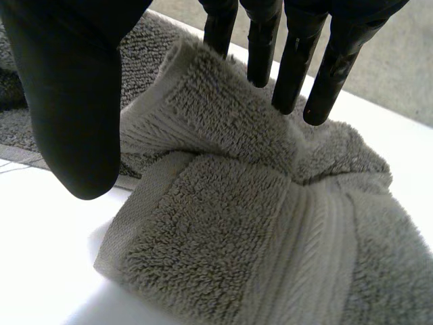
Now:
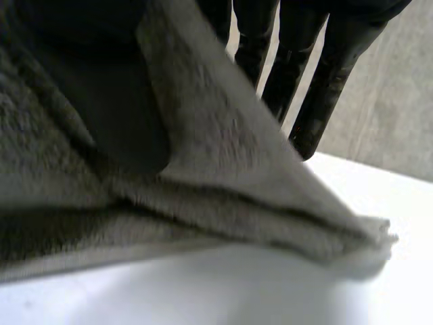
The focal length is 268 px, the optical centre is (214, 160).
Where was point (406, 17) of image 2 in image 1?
out of view
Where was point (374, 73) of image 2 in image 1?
out of view
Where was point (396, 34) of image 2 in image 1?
out of view
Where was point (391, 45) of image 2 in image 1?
out of view
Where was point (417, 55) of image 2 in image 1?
out of view
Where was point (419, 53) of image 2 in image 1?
out of view
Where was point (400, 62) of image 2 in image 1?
out of view
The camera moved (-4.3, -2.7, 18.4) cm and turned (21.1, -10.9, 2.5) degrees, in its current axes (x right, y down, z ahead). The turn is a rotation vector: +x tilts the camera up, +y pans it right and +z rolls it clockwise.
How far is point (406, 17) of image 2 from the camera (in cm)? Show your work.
In image 1: out of view, so can't triangulate
Estimated depth ≈ 46.8 cm
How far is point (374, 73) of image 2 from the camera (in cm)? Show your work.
In image 1: out of view, so can't triangulate
Estimated depth ≈ 50.6 cm
